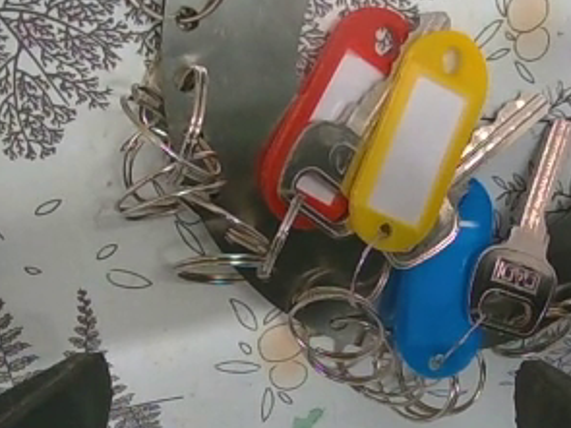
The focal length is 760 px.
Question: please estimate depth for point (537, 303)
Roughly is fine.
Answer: Around 7 in.

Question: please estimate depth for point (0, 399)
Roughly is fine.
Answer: Around 5 in.

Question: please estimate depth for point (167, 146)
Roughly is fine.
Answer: Around 6 in.

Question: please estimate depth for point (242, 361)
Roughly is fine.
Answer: Around 7 in.

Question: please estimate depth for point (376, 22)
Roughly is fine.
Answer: Around 6 in.

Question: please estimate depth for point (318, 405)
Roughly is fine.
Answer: Around 8 in.

